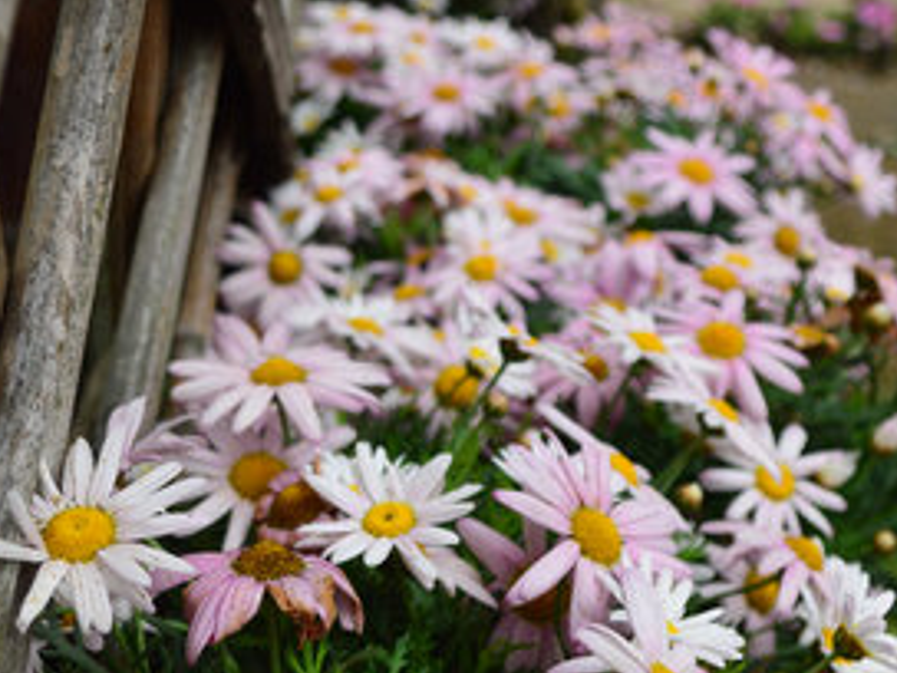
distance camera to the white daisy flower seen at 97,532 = 32.0 cm
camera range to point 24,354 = 34.4 cm
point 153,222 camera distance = 46.6 cm
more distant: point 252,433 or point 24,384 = point 252,433
